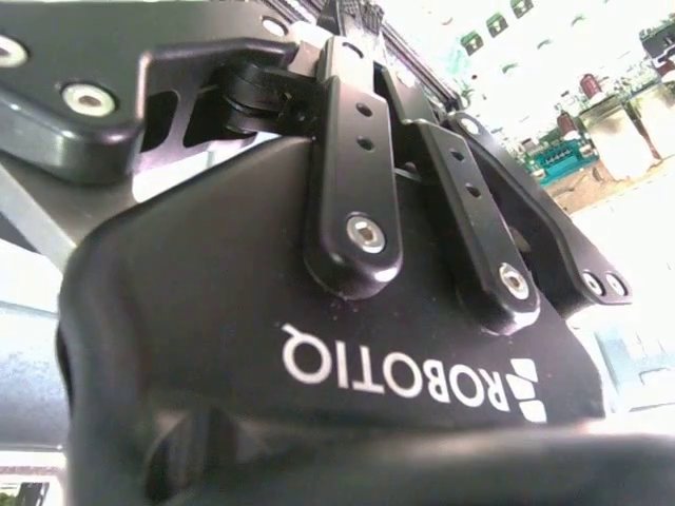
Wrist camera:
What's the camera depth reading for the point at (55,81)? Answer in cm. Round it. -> 8
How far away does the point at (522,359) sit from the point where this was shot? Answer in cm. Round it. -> 9
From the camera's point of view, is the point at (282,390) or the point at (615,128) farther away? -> point at (615,128)
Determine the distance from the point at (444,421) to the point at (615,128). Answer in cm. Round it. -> 18
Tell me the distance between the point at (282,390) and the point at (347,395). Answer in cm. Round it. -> 1
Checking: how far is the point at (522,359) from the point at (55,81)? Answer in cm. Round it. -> 11
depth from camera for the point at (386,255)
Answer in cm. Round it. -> 8
